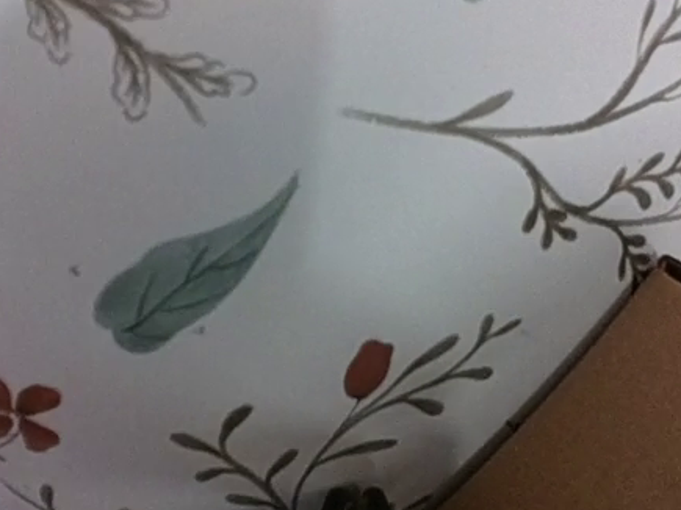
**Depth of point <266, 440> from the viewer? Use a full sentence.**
The picture puts point <266, 440> at a depth of 0.082 m.

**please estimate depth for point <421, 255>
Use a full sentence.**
Point <421, 255> sits 0.077 m from the camera.

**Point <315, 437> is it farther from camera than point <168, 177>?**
Yes.

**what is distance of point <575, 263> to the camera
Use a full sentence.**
The estimated depth of point <575, 263> from the camera is 0.089 m.

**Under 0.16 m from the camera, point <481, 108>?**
Yes.

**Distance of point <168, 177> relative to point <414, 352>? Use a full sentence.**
Measured in 3D, the distance from point <414, 352> to point <168, 177> is 0.047 m.

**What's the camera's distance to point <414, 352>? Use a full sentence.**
Along the camera's viewing axis, point <414, 352> is 0.085 m out.

